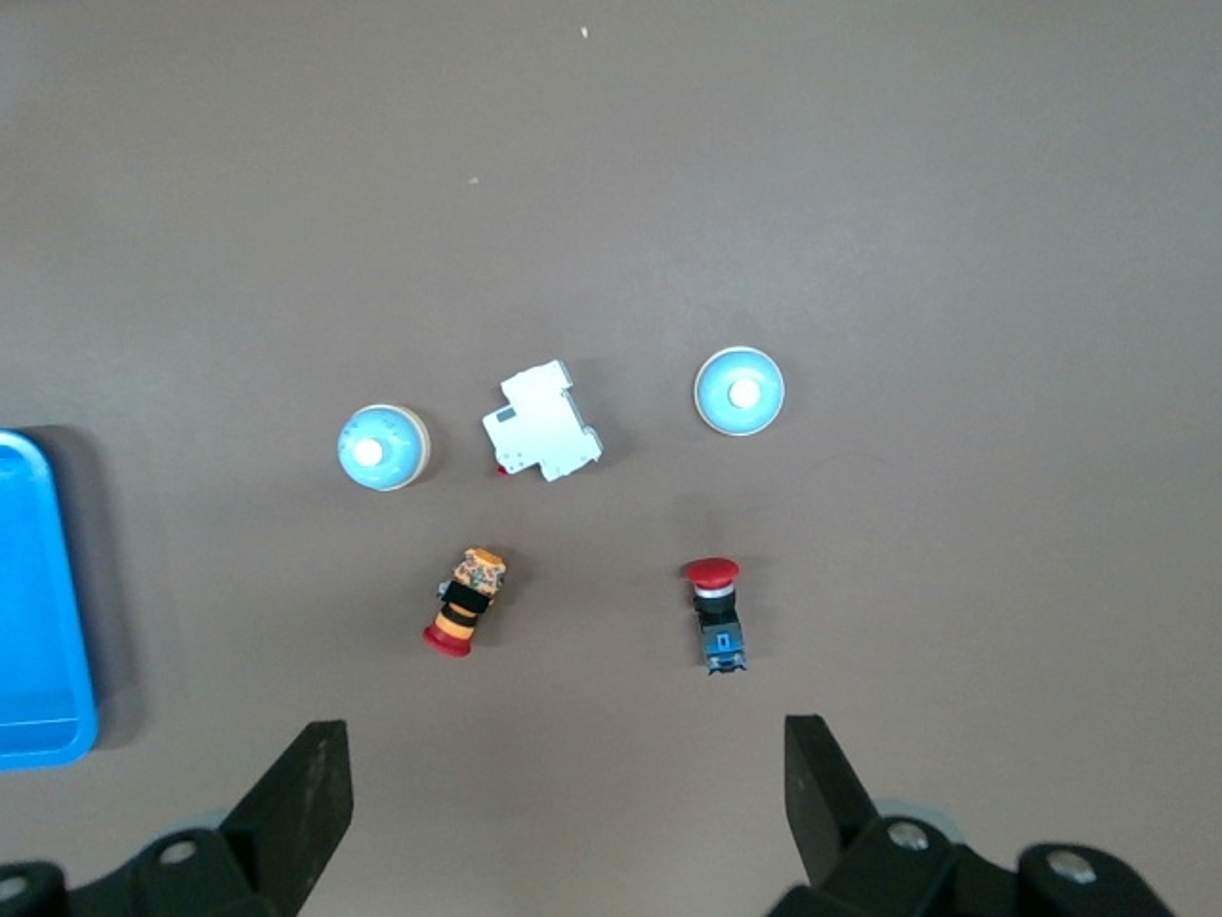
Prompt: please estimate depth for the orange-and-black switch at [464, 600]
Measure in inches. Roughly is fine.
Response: From where the picture was taken, the orange-and-black switch at [464, 600] is about 21 inches away.

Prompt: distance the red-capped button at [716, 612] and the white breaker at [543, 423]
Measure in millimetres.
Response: A string stretched from the red-capped button at [716, 612] to the white breaker at [543, 423] would measure 183 millimetres.

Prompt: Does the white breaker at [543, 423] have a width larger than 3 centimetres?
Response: Yep

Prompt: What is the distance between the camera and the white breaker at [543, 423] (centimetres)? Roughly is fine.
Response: The depth of the white breaker at [543, 423] is 51 centimetres.

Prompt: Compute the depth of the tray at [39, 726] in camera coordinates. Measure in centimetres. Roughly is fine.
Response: The tray at [39, 726] is at a depth of 59 centimetres.

